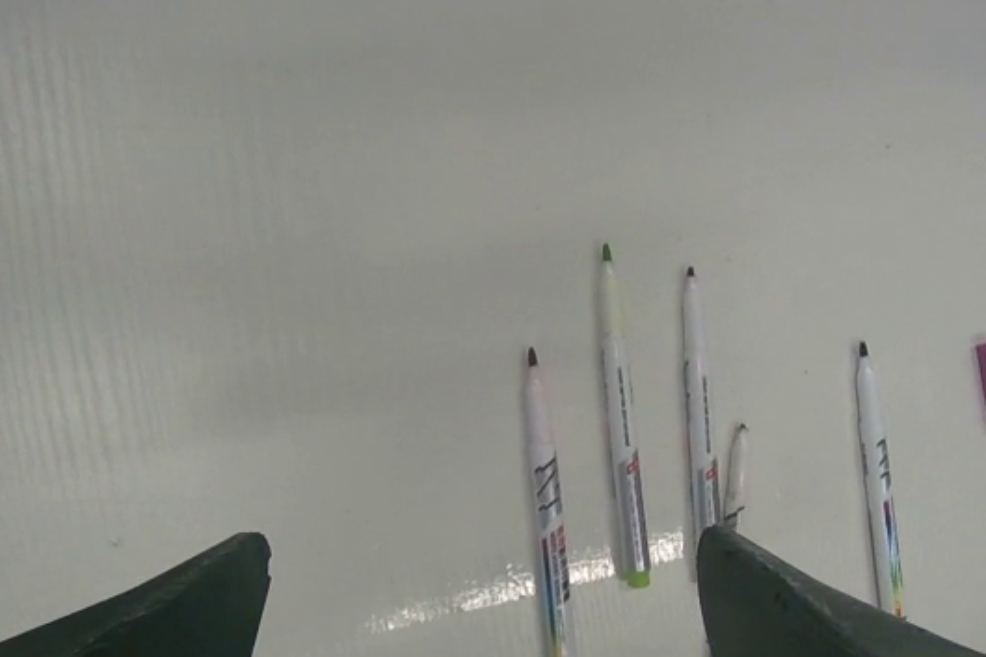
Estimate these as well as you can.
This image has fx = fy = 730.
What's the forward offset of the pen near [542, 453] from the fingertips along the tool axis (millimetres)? 96
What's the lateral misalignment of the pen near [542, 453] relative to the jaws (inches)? right: 0.7
